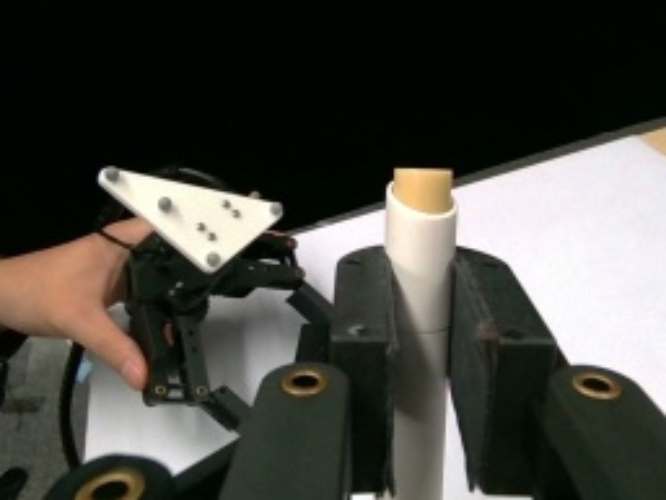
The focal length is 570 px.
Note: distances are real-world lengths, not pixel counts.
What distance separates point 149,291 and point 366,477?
265 mm

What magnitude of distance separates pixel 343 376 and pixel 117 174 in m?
0.235

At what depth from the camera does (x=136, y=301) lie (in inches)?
12.64

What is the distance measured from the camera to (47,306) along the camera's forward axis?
0.330 meters

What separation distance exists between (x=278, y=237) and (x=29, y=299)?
153 millimetres

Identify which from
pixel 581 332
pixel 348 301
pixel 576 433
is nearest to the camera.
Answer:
pixel 576 433

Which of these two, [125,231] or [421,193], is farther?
[125,231]

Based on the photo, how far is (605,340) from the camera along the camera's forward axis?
0.351 meters

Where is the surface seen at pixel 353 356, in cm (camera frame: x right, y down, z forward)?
(0.3, 1.4, 7.3)

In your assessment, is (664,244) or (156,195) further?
(664,244)

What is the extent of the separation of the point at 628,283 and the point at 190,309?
294mm

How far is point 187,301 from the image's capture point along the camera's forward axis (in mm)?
327

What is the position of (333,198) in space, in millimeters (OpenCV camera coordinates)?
(2, -101, 1107)

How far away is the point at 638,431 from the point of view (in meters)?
0.059

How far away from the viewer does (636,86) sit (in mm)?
1190

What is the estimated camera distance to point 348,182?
1097mm

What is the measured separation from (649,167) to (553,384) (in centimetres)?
49.3

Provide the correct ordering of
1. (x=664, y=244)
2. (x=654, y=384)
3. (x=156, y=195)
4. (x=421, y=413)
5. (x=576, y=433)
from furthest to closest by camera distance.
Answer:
1. (x=664, y=244)
2. (x=654, y=384)
3. (x=156, y=195)
4. (x=421, y=413)
5. (x=576, y=433)

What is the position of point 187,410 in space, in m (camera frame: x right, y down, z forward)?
(-0.092, 0.102, 0.363)

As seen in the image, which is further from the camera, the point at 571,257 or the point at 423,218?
the point at 571,257

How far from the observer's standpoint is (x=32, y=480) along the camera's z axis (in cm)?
110.0

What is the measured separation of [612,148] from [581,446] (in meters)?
0.522

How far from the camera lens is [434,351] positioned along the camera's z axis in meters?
0.099
